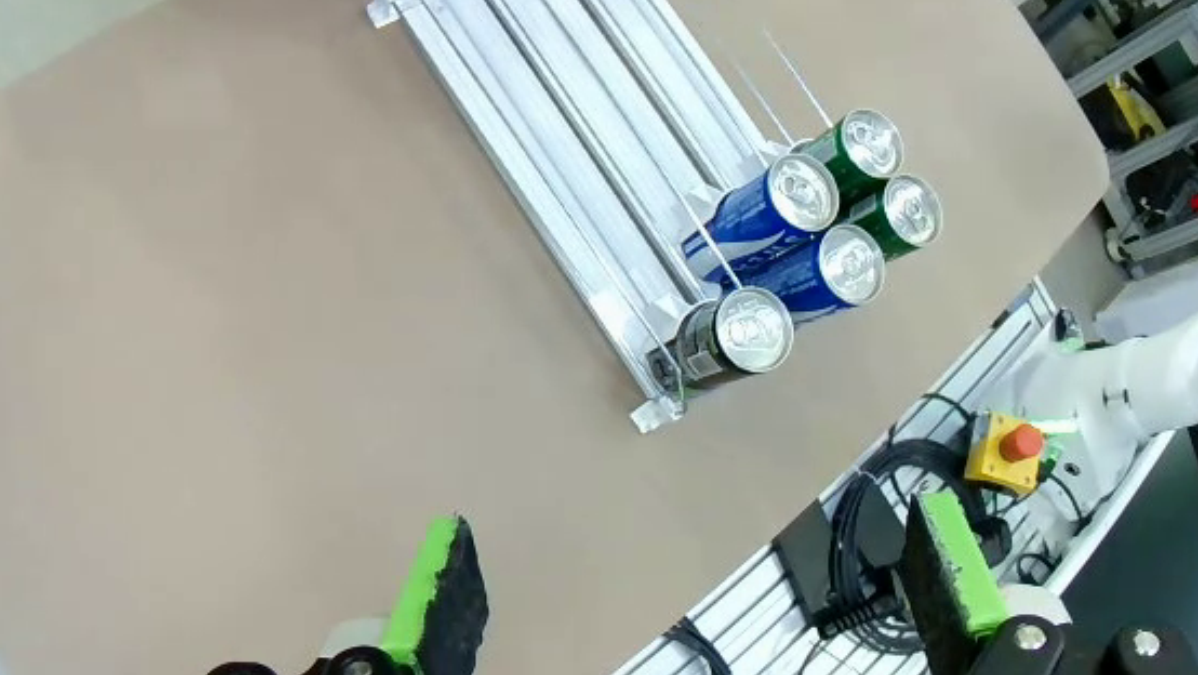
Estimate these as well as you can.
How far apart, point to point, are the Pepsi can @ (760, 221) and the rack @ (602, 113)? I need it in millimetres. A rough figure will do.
176 mm
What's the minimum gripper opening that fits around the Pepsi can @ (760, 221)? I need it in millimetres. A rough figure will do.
49 mm
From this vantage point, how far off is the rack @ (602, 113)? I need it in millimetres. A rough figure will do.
595 mm
